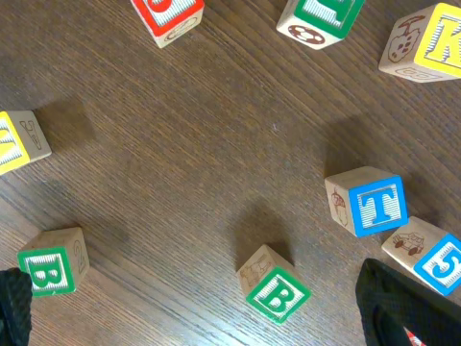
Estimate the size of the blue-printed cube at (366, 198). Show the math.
Physical span ~ 4.1 cm
Opposite edges: (360, 168), (374, 233)
Span in pixels = sqrt((374 - 360)**2 + (233 - 168)**2) = 66 px
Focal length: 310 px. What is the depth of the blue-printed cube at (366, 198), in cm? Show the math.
Distance from the camera = focal length * physical span / span in pixels = 310 * 4.1 / 66 = 19.3 cm
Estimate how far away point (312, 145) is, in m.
0.201
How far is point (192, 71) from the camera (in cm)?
19.2
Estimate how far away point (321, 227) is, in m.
0.212
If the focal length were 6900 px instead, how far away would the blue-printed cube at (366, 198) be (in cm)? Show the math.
Distance from the camera = focal length * physical span / span in pixels = 6900 * 4.1 / 66 = 428.6 cm
